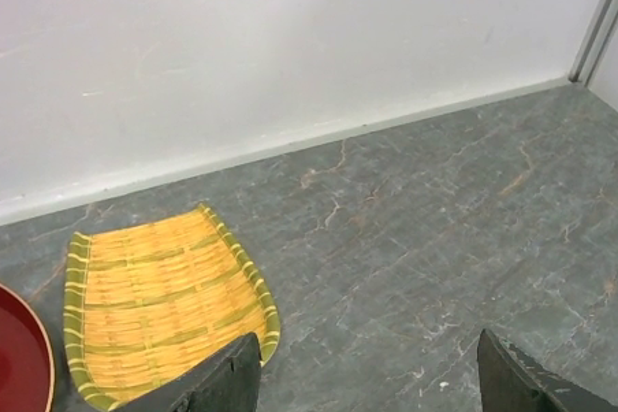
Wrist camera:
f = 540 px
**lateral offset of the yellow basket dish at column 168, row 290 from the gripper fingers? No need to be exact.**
My estimate is 19cm left.

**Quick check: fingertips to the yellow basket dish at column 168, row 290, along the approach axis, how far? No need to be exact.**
Around 23cm forward.

